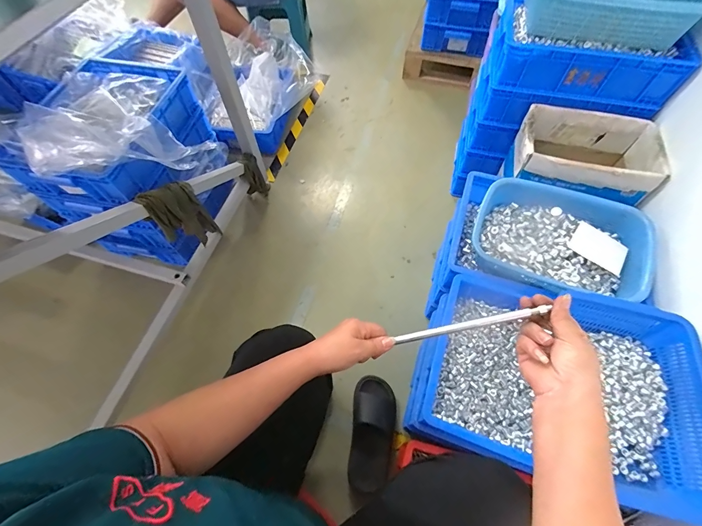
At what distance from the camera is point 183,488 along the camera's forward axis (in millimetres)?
249

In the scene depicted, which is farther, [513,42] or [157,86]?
[157,86]

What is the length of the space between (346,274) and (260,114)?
733 mm

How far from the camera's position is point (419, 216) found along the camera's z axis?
1.179 m

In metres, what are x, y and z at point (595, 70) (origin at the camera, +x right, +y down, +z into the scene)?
(0.578, -0.457, 0.775)

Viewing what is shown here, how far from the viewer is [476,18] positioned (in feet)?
4.346

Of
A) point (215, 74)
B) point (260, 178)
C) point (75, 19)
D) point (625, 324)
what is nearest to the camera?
point (625, 324)

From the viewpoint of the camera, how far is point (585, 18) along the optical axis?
0.721 metres

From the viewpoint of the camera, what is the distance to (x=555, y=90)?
82.9 centimetres

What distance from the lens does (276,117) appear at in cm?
127.9

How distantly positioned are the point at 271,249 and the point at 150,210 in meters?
0.414

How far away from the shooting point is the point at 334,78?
1544mm

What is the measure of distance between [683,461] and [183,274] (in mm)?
1080

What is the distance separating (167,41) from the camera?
1362mm

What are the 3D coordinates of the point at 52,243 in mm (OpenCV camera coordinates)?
(-472, -31, 517)

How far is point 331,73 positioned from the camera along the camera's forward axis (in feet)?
5.188

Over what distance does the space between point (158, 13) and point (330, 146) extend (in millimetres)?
1072

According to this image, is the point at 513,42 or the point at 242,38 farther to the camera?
the point at 242,38

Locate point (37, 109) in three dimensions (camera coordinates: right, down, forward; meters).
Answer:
(-0.755, -0.370, 0.789)

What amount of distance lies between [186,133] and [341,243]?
570 mm

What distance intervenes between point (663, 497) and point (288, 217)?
1.102 meters

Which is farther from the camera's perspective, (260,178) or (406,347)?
(260,178)

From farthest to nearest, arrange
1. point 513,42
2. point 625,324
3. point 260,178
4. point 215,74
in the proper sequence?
1. point 260,178
2. point 215,74
3. point 513,42
4. point 625,324
